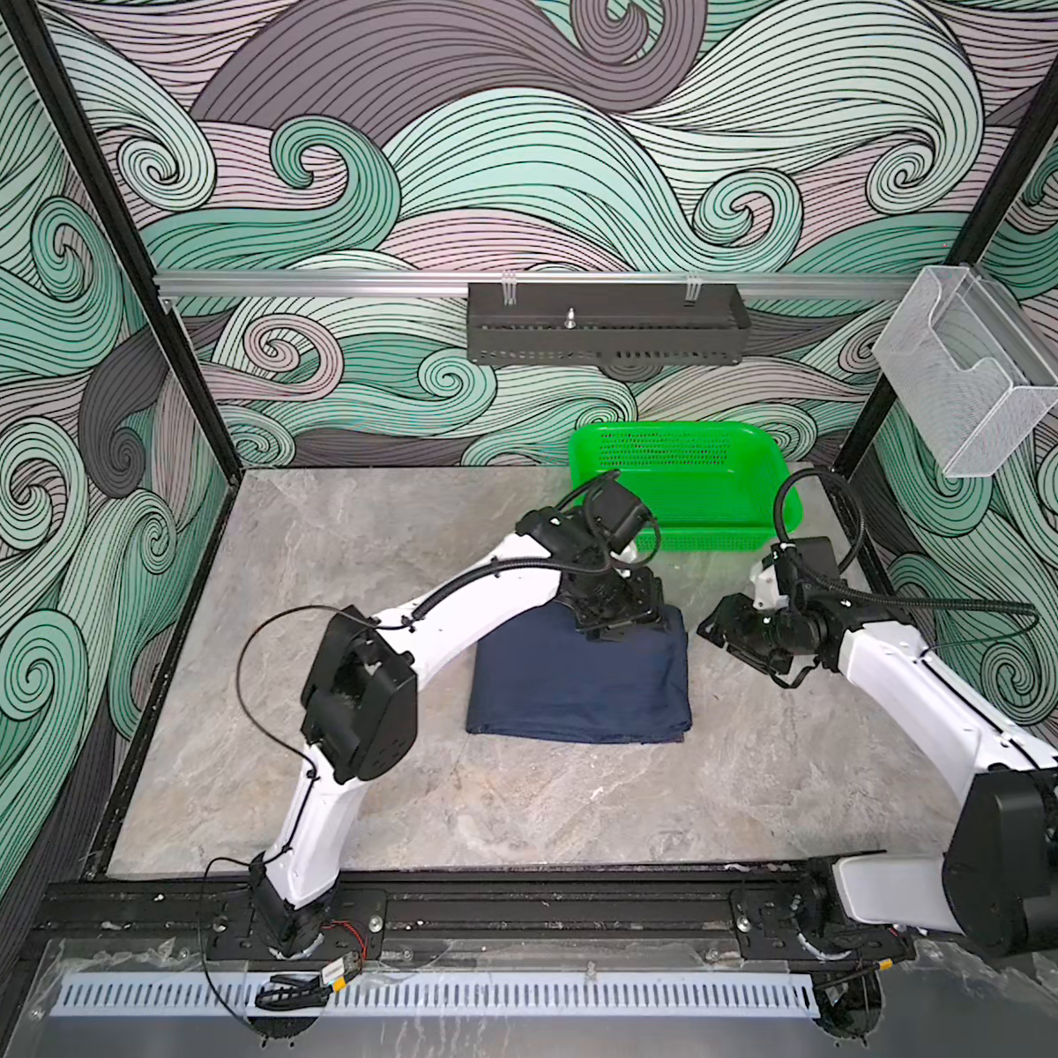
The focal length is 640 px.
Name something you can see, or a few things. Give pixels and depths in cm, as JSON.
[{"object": "white slotted cable duct", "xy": [714, 993], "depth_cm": 71.2}]
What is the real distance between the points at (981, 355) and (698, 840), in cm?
70.1
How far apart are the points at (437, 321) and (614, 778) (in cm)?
74.8
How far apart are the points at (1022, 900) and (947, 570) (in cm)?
70.3
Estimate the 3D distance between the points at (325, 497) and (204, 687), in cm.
40.4
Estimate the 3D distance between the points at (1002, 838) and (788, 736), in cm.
50.7
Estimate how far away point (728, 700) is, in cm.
94.5
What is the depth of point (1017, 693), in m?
0.867
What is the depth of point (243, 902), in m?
0.758
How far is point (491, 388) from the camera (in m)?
1.164
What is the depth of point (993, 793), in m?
0.419
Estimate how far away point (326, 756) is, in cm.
55.4
